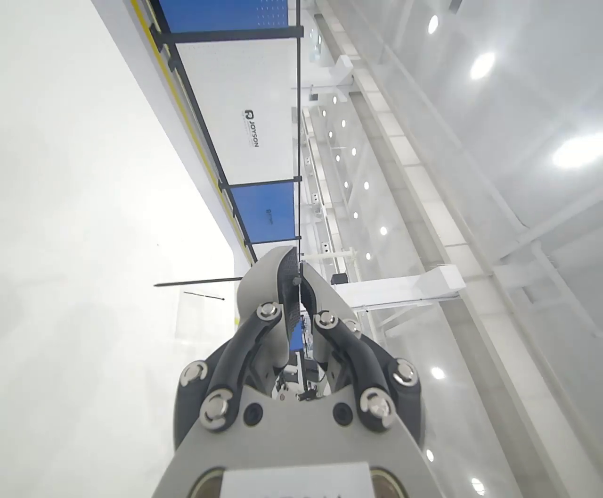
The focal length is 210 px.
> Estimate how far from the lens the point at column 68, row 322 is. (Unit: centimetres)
19.3
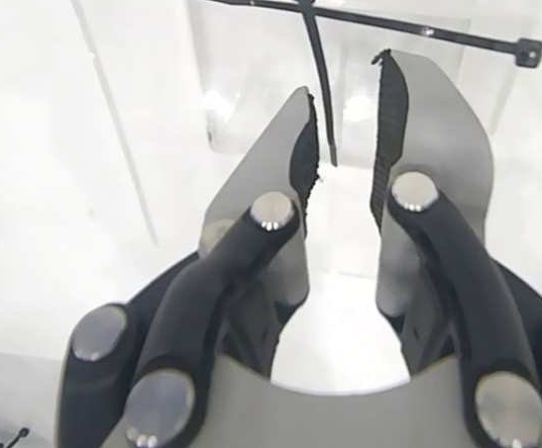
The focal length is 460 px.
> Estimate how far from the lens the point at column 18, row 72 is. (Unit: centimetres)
18.1
